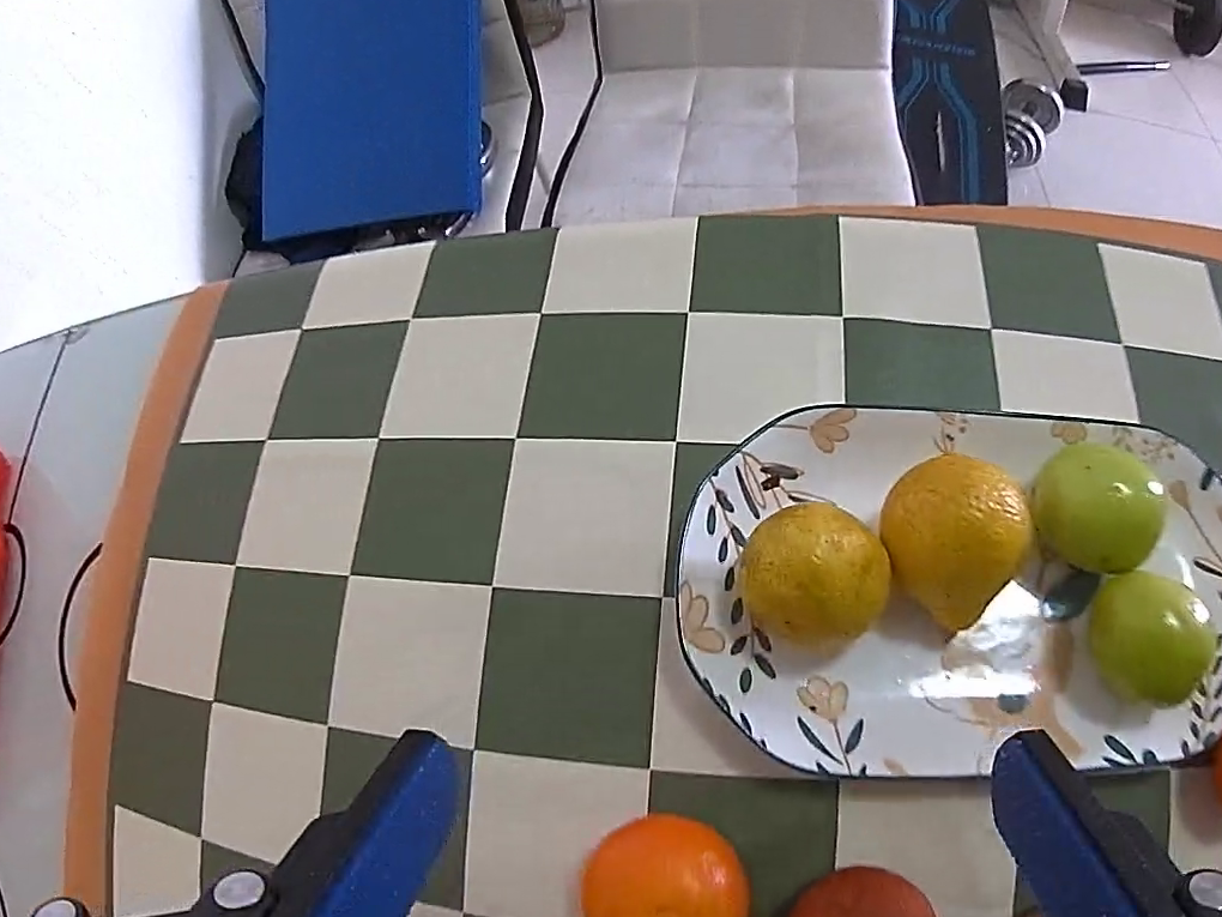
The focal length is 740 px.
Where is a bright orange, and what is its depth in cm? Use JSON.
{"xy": [665, 892], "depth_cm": 23.7}
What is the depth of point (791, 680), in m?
0.30
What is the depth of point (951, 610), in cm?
27.5
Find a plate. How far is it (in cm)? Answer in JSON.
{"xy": [911, 698], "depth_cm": 29.2}
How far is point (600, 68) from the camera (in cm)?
85.6
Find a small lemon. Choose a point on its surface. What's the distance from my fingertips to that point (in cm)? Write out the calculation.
Where the fingertips would meet: at (719, 721), depth ~ 13.1 cm
Small lemon: at (811, 578), depth ~ 25.8 cm
Ahead = object depth - fingertip depth = 25.8 - 13.1 = 12.7 cm
Right of the fingertips ~ 3.2 cm
Down from the fingertips ~ -1.8 cm
Straight-line distance = sqrt(ahead**2 + right**2 + down**2) = sqrt(12.7**2 + 3.2**2 + (-1.8)**2) = 13.2 cm
